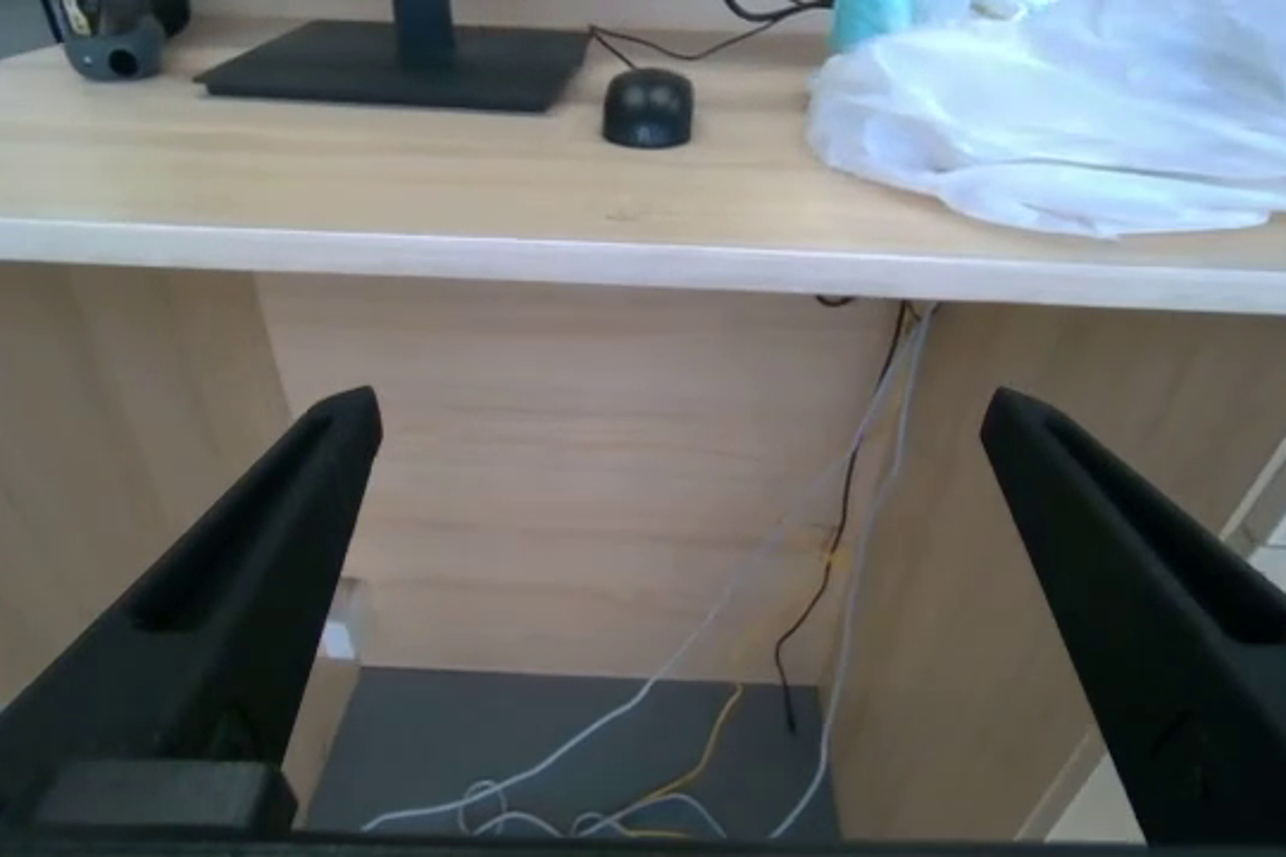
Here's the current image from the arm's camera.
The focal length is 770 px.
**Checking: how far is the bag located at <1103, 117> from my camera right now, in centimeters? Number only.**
32.4

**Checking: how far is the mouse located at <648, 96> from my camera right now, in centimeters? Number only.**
42.1

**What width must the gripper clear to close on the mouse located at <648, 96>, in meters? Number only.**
0.048

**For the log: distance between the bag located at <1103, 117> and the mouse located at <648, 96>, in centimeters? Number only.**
22.2

